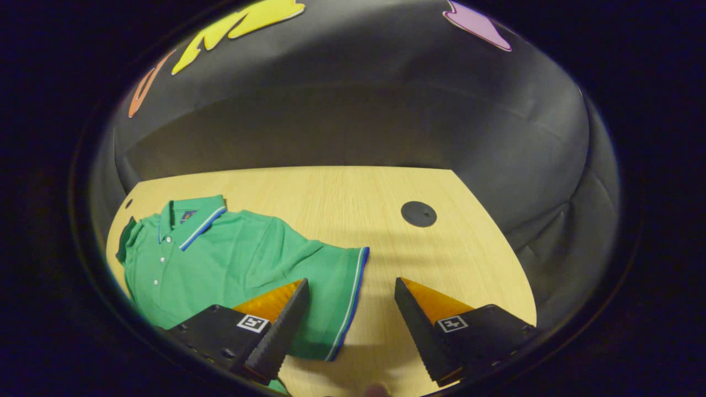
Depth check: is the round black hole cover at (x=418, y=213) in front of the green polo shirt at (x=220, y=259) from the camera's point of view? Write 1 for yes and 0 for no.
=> 0
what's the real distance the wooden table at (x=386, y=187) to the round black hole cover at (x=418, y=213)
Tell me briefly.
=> Just about 7.8 cm.
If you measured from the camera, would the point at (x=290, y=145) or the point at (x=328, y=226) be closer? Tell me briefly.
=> Going with the point at (x=328, y=226).
